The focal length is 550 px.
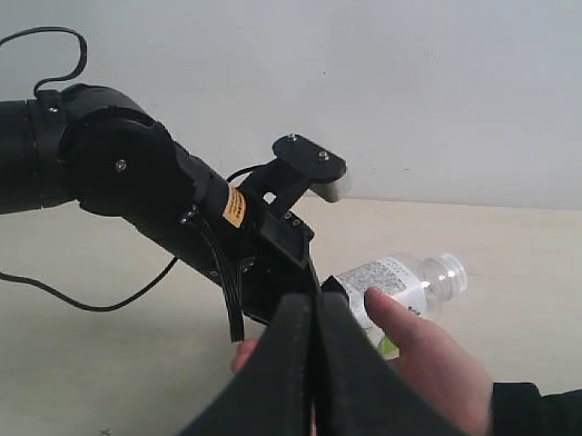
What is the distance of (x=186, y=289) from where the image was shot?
575mm

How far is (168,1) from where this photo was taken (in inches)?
25.14

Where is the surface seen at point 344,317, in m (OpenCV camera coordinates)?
(0.010, 0.019, 0.104)

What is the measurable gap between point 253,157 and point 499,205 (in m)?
0.31

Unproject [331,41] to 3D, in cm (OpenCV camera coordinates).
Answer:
(4.5, -19.8, 60.4)

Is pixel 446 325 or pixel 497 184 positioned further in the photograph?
pixel 497 184

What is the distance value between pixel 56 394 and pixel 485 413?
1.162 ft

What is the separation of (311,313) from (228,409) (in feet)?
0.11

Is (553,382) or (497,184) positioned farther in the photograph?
(497,184)

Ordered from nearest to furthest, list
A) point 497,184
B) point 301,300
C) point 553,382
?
point 301,300, point 553,382, point 497,184

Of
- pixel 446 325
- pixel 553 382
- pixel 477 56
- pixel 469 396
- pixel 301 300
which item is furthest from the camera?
pixel 477 56

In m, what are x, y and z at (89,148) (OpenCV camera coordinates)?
(-0.104, -0.036, 0.285)

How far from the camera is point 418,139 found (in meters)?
0.64

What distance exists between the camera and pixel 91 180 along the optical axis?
0.29 meters

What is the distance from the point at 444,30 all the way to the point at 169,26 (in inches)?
12.74

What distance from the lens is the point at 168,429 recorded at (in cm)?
42.6

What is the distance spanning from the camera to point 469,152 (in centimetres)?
62.6

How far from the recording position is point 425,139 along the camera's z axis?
2.079ft

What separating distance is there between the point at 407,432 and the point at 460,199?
0.62m

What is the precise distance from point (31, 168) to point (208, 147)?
0.46 m

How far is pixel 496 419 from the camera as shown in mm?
264

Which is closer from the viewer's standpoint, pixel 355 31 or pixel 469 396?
pixel 469 396

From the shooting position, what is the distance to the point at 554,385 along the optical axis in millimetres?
417
